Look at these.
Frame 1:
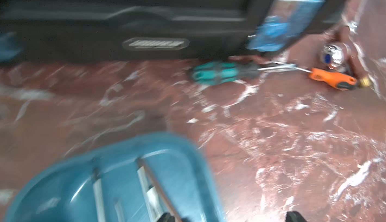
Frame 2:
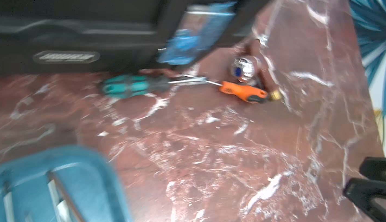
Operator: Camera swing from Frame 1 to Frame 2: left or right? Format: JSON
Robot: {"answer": "right"}
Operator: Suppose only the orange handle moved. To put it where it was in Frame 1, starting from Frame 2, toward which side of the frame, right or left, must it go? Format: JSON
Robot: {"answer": "right"}
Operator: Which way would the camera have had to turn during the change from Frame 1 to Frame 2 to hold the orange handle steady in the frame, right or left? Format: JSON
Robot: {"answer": "left"}
